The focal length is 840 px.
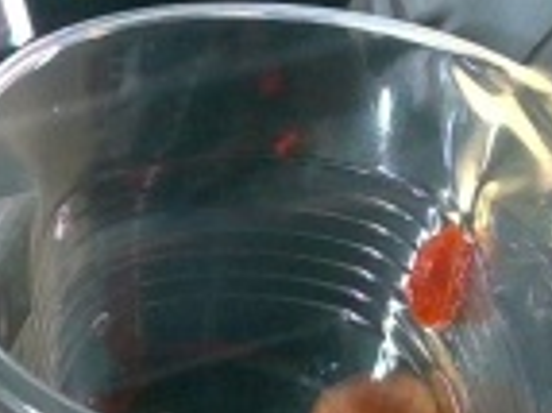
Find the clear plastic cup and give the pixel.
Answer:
(291, 349)

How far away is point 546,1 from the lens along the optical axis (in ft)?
5.01

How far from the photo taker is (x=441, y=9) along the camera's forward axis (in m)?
1.86

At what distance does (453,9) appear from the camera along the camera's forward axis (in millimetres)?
1820

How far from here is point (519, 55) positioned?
1.65 m

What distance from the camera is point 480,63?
0.10m

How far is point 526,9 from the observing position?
1.59 metres
